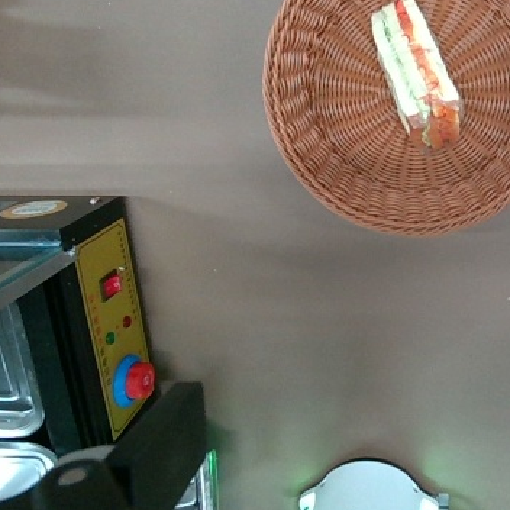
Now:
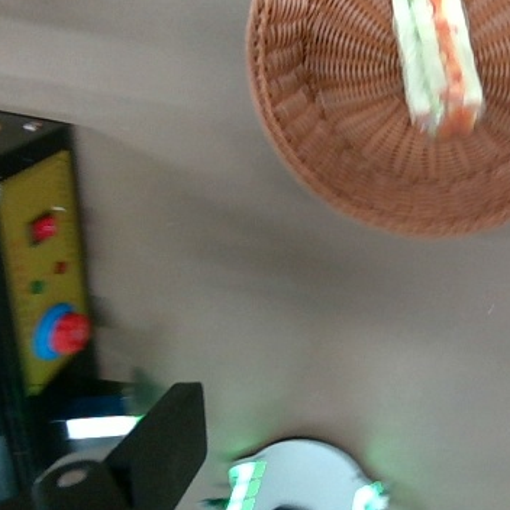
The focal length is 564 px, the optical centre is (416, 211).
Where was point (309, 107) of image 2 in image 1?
[321, 143]
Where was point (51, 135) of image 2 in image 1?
[111, 204]
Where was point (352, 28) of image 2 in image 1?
[346, 71]
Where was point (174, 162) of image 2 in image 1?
[214, 214]
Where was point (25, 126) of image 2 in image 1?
[89, 201]
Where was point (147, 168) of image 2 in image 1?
[191, 224]
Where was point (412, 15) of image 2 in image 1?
[391, 46]
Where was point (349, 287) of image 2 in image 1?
[380, 301]
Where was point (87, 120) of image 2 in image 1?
[138, 191]
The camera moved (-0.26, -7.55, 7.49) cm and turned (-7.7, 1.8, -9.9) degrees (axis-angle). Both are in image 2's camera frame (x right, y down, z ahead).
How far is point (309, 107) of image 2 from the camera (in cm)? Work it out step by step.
Same point in image 1: (321, 143)
Lens distortion: small
Without the rotation = (321, 143) rotated by (7.7, -1.8, 9.9) degrees = (320, 47)
Shift in y = 47 - 107 = -60 px
Pixels from centre = 47 - 211 = -164 px
Depth = (focal length * move down - pixels from centre * move ahead) / shift = (564 * (-7.55) - (-164) * 7.49) / (-60) = (-4258.2 - (-1228.36)) / (-60) = -3029.84 / (-60) = 50.5 cm
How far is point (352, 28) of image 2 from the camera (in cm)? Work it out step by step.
Same point in image 1: (346, 71)
Lens distortion: small
Without the rotation = (346, 71) rotated by (7.7, -1.8, 9.9) degrees = (358, -25)
Shift in y = -25 - 28 = -53 px
Pixels from centre = -25 - 211 = -236 px
Depth = (focal length * move down - pixels from centre * move ahead) / shift = (564 * (-7.55) - (-236) * 7.49) / (-53) = (-4258.2 - (-1767.64)) / (-53) = -2490.56 / (-53) = 47.0 cm
